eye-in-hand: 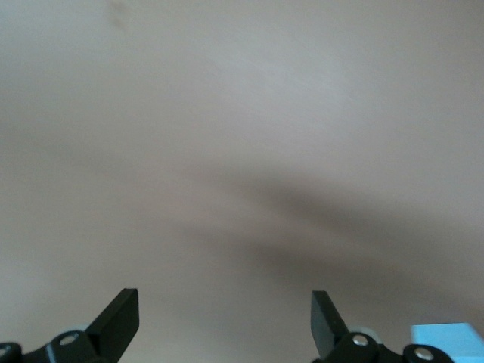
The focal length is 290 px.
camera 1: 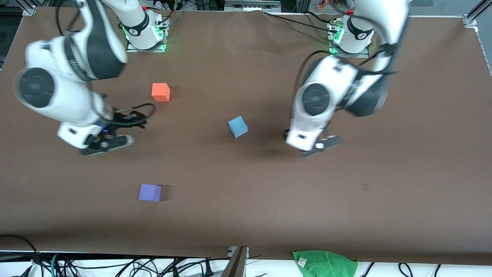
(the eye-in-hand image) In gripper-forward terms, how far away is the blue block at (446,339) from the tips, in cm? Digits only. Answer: 18.5
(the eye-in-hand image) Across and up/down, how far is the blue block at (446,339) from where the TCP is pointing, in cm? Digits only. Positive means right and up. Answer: 26.1, -14.6
